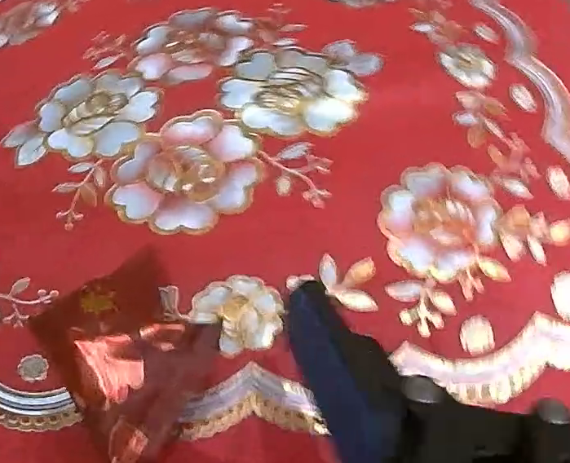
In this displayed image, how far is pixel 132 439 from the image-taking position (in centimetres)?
12.2

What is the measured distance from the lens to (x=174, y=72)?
22.3cm

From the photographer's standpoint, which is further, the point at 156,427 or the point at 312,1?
the point at 312,1

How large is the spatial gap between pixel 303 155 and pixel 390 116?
4.2cm

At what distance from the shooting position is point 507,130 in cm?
20.2

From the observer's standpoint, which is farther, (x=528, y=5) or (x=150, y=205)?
(x=528, y=5)

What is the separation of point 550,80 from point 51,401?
253 mm

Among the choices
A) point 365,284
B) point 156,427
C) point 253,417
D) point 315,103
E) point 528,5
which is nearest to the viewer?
point 156,427

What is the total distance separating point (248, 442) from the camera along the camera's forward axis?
0.492ft

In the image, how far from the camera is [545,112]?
206 millimetres

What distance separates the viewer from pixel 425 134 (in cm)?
20.2

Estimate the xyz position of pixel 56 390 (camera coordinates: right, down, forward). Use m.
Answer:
(-0.075, 0.058, 0.155)

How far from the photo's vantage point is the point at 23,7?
25.8 centimetres

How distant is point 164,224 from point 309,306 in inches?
3.69

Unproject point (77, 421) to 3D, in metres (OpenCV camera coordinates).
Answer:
(-0.065, 0.066, 0.151)

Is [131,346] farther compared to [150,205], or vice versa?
[150,205]

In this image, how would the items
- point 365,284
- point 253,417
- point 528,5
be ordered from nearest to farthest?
point 253,417 < point 365,284 < point 528,5

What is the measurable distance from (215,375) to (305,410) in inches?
1.25

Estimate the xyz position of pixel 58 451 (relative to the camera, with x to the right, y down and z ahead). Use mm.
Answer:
(-70, 77, 145)

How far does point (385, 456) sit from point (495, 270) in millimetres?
117

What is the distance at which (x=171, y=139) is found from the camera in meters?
0.204

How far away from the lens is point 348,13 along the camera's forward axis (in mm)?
239

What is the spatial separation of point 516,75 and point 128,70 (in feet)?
0.625
